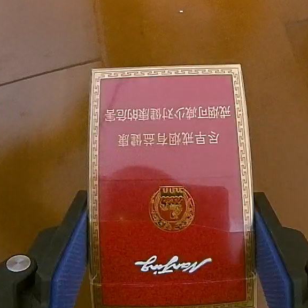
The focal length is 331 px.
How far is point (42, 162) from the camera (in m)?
0.195
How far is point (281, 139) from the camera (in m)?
0.194
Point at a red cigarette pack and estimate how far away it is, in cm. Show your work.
Position in the image: (171, 194)
Edge pixels: (89, 193), (251, 188)
Size in the image = sqrt((251 - 89)**2 + (193 - 188)**2) = 162 px
Physical size ~ 5.4 cm
Depth = focal length * physical size / size in the image = 331 * 5.4 / 162 = 11.0 cm
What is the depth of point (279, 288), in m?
0.074
